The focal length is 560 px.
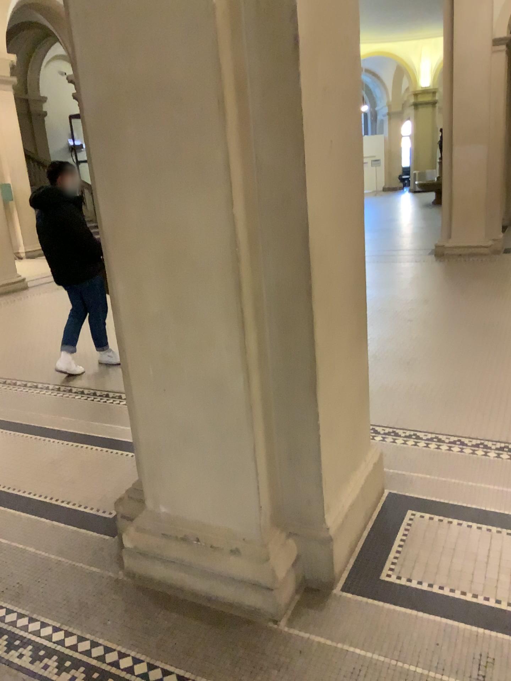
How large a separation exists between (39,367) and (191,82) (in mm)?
3818

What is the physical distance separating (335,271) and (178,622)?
4.63 feet

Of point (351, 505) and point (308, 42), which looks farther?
point (351, 505)

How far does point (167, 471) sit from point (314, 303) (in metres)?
0.89

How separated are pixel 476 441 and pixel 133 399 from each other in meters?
1.98

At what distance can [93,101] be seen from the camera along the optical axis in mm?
1887

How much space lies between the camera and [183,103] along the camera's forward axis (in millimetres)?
1734

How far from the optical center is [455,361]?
14.4 feet

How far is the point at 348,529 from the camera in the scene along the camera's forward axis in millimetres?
2344

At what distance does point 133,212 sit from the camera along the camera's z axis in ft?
6.36

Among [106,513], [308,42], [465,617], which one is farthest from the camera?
[106,513]

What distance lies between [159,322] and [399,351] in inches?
121

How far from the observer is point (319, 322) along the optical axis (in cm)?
201

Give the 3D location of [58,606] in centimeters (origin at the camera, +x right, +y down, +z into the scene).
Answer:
(-75, 105, 216)

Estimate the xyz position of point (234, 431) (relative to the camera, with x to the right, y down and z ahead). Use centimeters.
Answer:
(-7, 35, 201)

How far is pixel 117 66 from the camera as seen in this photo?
180cm

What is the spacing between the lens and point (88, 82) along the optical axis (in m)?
1.88

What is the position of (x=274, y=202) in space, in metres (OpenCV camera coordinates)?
(0.07, -0.44, 1.89)

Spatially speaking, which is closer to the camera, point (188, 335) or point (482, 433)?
point (188, 335)

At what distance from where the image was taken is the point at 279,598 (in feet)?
6.70

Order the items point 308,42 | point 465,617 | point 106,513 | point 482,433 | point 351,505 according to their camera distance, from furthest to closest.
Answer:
point 482,433 > point 106,513 > point 351,505 > point 465,617 > point 308,42

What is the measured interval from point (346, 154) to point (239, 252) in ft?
2.19
